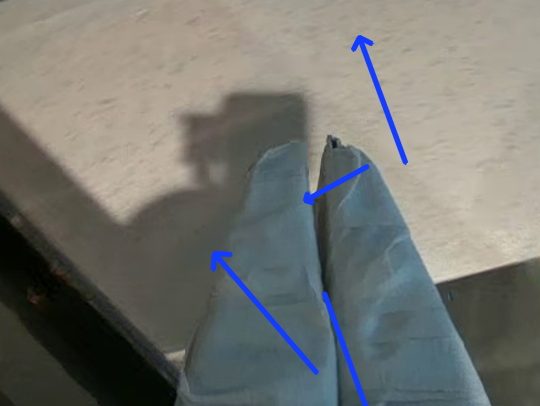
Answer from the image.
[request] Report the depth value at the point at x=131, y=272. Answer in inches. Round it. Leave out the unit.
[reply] 16
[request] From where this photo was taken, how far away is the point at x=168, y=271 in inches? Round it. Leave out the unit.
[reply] 16
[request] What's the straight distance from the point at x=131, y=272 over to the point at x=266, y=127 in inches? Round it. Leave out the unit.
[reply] 5
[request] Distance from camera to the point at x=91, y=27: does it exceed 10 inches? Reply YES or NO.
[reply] YES.
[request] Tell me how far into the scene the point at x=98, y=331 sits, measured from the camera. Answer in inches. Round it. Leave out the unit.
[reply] 16
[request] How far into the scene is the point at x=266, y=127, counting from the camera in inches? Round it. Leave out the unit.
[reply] 17
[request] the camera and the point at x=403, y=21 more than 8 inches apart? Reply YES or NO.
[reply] YES.
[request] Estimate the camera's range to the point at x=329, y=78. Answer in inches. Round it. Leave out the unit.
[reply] 17
